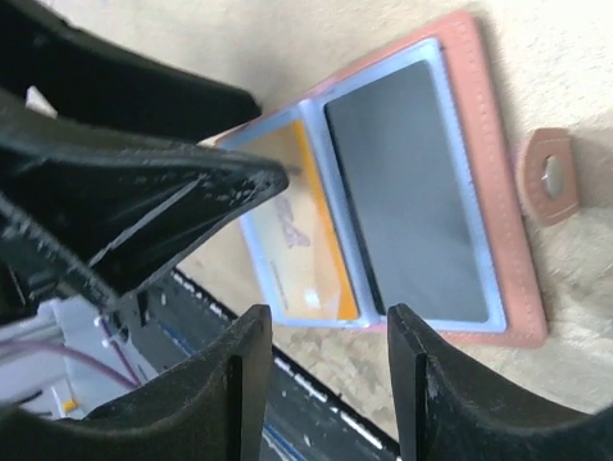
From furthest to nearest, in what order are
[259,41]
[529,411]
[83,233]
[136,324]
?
[136,324], [259,41], [83,233], [529,411]

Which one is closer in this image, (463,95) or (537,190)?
(537,190)

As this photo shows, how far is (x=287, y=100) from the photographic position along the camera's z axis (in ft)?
0.730

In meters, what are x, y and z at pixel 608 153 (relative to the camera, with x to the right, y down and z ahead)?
(0.079, -0.020, 0.127)

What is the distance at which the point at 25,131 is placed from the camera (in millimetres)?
142

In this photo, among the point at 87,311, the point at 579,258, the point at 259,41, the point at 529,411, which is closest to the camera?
the point at 529,411

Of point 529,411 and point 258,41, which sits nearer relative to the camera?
point 529,411

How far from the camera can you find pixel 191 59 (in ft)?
0.902

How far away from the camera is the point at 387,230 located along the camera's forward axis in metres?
0.183

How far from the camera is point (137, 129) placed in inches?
8.81

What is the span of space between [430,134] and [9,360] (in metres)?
0.801

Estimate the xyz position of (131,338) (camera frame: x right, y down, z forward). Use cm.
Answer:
(-17.1, 10.6, 49.6)

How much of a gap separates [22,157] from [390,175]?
0.114 meters

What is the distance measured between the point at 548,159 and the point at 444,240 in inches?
1.81

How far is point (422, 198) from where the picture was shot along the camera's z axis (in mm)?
167

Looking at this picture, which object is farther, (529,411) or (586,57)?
(586,57)

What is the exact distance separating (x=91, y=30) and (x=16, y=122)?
0.264m

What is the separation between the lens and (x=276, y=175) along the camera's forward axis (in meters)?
0.196

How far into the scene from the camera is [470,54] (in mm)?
148

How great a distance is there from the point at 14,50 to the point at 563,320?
0.211m

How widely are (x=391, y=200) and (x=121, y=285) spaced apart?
0.104 m

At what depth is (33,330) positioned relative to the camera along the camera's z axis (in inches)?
29.65

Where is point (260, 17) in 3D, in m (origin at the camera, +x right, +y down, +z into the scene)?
(-0.019, -0.091, 0.221)
